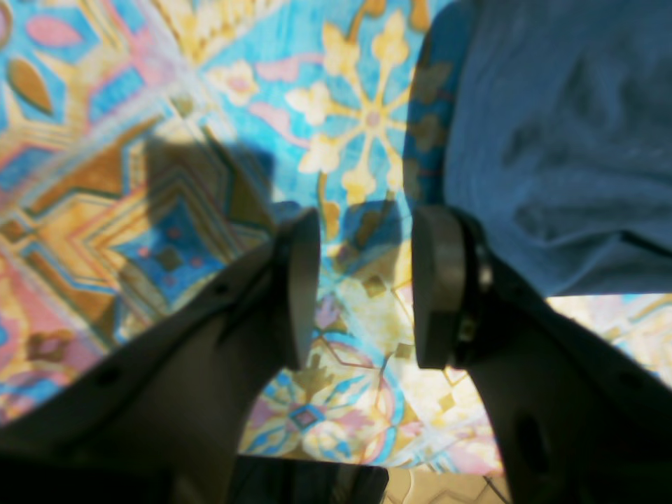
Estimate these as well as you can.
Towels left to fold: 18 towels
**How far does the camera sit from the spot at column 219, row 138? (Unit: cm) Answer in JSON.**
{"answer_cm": 13.6}

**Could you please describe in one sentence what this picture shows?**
Two dark gripper fingers reach over a colourful, tile-patterned surface with a dark blue piece of fabric lying on it at the upper right.

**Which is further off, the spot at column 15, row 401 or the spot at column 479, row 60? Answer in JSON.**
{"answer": "spot at column 15, row 401"}

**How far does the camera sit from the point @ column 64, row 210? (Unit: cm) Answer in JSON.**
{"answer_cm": 14.4}

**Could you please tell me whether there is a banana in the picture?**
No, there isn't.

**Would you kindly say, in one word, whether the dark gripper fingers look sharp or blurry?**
Blurry

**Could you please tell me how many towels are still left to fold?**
There are 18 towels left to fold.

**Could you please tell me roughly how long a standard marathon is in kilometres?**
A standard marathon is about 42.2 kilometres long.

